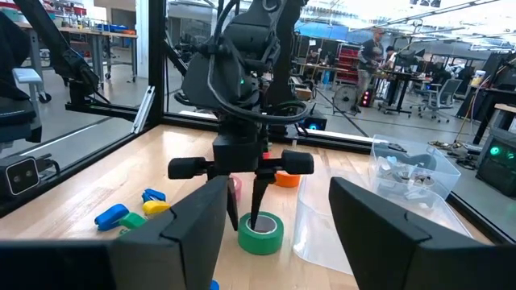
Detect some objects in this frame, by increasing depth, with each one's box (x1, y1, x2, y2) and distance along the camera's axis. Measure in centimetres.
1. blue plastic clip: [94, 204, 129, 231], 33.3 cm
2. yellow plastic clip: [143, 201, 171, 215], 36.2 cm
3. clear plastic bin: [293, 168, 471, 275], 37.5 cm
4. blue plastic clip: [142, 188, 166, 203], 40.0 cm
5. pink tape roll: [231, 176, 242, 202], 45.9 cm
6. clear plastic bin: [369, 135, 460, 200], 51.5 cm
7. gray office chair: [0, 68, 43, 153], 136.9 cm
8. gray office chair: [411, 79, 463, 123], 465.5 cm

